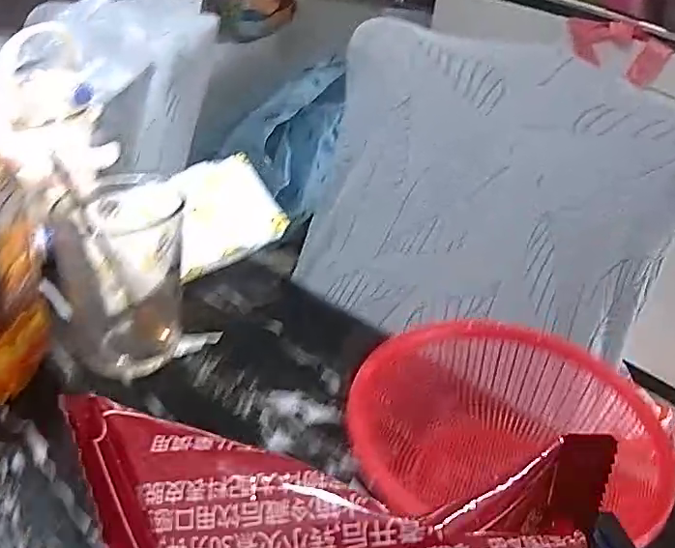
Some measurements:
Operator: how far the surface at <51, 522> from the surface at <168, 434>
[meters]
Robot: 0.240m.
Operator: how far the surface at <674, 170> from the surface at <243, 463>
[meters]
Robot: 0.562m.
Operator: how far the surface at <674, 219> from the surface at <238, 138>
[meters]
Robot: 1.373m.
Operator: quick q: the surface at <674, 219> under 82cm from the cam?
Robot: Yep.
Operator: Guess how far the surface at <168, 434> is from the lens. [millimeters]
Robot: 88mm.
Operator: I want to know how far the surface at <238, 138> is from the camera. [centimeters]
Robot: 169.6cm.
